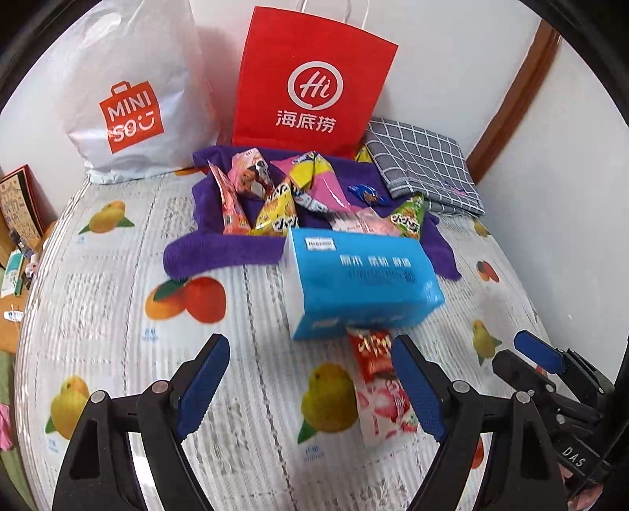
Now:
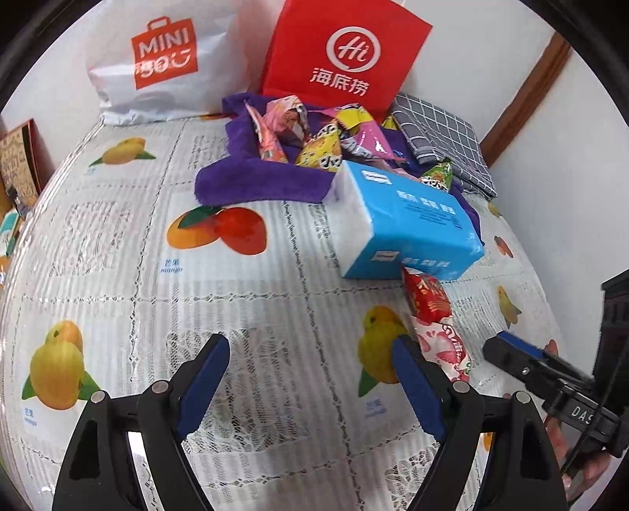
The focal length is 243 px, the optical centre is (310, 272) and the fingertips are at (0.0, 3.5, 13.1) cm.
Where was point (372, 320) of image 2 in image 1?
[317, 377]
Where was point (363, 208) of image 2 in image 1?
[299, 283]
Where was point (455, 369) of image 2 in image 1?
[395, 422]
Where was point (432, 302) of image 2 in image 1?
[373, 362]
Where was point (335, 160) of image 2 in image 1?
[288, 222]
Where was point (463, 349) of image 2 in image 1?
[407, 403]
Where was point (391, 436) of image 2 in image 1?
[330, 476]
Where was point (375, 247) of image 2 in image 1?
[311, 319]
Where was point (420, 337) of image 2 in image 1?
[358, 394]
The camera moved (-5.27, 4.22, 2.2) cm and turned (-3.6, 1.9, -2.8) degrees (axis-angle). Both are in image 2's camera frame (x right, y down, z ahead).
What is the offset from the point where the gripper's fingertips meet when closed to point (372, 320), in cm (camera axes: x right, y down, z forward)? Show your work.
Same point in image 1: (317, 377)
Lens distortion: small
Corrected for the turn = (317, 377) rotated by (3.6, -1.9, 2.8) degrees = (304, 359)
Disparity in x = 304 - 372 = -68 px
Pixels from centre = 304 - 310 = -6 px
Depth = (focal length · move right - pixels from centre · move ahead) / disparity = (243 · (-5.27) - (-6) · 2.2) / (-68) = (-1280.61 - (-13.2)) / (-68) = -1267.41 / (-68) = 18.6 cm
Right of the camera ≈ 4.9 cm
Down from the camera ≈ 3.8 cm
From the fingertips = (right, down, depth) - fingertips = (4.9, 3.8, 18.6) - (0.0, 3.5, 13.1) = (4.9, 0.3, 5.5) cm
Would the fingertips close on that exact spot? no
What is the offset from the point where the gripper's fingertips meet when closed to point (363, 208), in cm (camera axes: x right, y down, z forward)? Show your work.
Same point in image 1: (299, 283)
Lens distortion: small
Corrected for the turn = (299, 283) rotated by (3.6, -1.9, 2.8) degrees = (291, 267)
Disparity in x = 291 - 363 = -72 px
Pixels from centre = 291 - 310 = -19 px
Depth = (focal length · move right - pixels from centre · move ahead) / disparity = (243 · (-5.27) - (-19) · 2.2) / (-72) = (-1280.61 - (-41.8)) / (-72) = -1238.81 / (-72) = 17.2 cm
Right of the camera ≈ 3.9 cm
Down from the camera ≈ -4.8 cm
From the fingertips = (right, down, depth) - fingertips = (3.9, -4.8, 17.2) - (0.0, 3.5, 13.1) = (3.9, -8.3, 4.1) cm
Would the fingertips close on that exact spot? no
